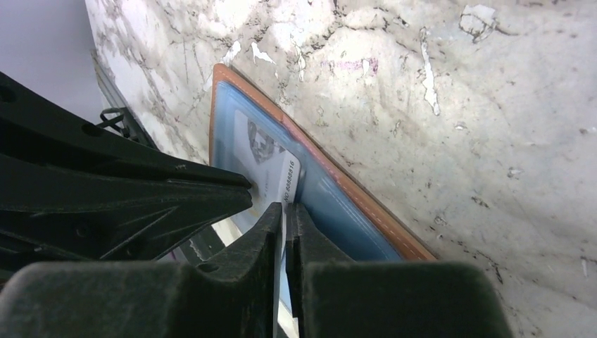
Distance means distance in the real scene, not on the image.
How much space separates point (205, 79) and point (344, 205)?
13.5 cm

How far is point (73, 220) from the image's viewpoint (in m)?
0.143

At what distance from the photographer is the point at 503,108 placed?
0.073 m

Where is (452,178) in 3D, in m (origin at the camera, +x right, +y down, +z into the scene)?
(0.044, 0.002, 0.088)

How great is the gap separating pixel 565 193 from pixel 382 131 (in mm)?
51

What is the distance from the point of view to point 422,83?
87mm

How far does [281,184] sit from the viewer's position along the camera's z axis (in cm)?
15.2

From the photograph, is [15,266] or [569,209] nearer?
[569,209]

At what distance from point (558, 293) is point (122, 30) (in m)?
0.414

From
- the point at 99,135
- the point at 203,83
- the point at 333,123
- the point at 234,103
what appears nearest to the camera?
the point at 333,123

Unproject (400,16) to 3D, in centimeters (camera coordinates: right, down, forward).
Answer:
(2.9, -4.4, 8.7)

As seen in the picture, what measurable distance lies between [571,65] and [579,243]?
0.040 meters

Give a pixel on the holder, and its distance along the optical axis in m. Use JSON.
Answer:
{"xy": [352, 190], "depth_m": 0.118}

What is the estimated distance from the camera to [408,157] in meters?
0.097

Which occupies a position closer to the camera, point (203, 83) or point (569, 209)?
point (569, 209)

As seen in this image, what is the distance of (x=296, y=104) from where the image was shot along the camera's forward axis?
13.4 cm

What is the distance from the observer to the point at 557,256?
0.073m

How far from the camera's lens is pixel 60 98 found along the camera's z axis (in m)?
0.563
